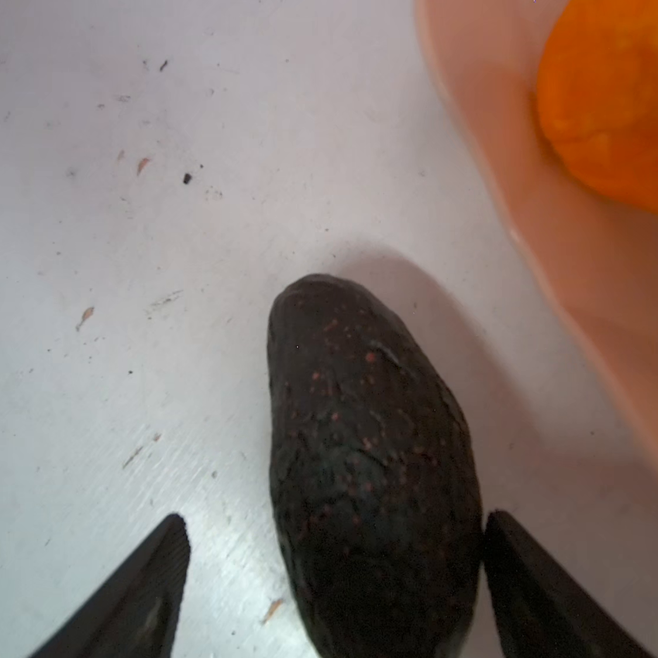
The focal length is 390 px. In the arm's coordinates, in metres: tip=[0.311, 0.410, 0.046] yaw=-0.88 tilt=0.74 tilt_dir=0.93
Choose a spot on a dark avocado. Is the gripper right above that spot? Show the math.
Dark avocado: pixel (367, 435)
Going straight down, the gripper lands at: (327, 533)
Gap right in the picture ≈ 0.011 m
Gap up in the picture ≈ 0.022 m
Picture right, in the arm's axes = (cos(yaw), sin(yaw)) = (cos(-0.88), sin(-0.88)) = (0.637, -0.771)
Picture up, in the arm's axes = (-sin(yaw), cos(yaw)) = (0.771, 0.637)
Move = gap right × picture right + gap up × picture up = 0.011 × (0.637, -0.771) + 0.022 × (0.771, 0.637) = (0.024, 0.006) m
Goal = tip + move = (0.311, 0.410) + (0.024, 0.006) = (0.335, 0.416) m
Distance to move = √(0.024² + 0.006²) = 0.025 m
Lined up (within 0.02 m)? 0.025 ≥ 0.02, so no
